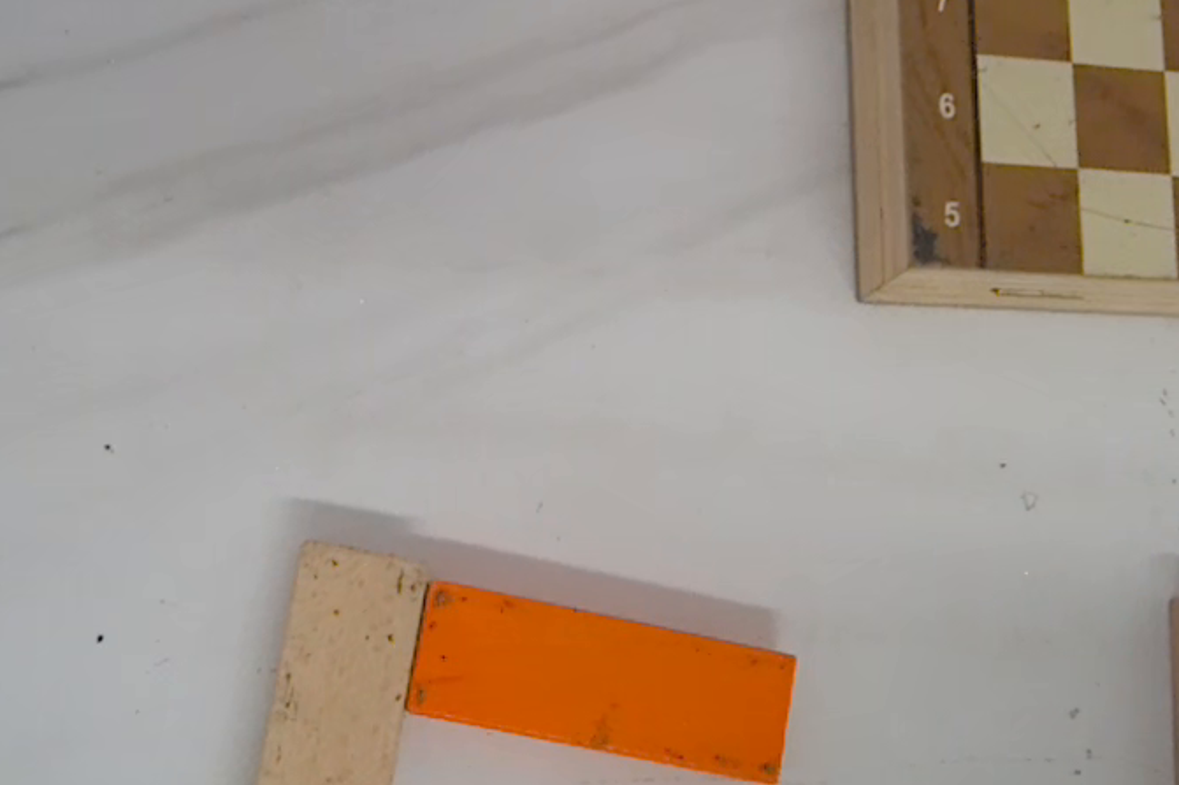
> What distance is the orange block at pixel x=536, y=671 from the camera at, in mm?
270
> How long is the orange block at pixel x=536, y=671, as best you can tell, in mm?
88
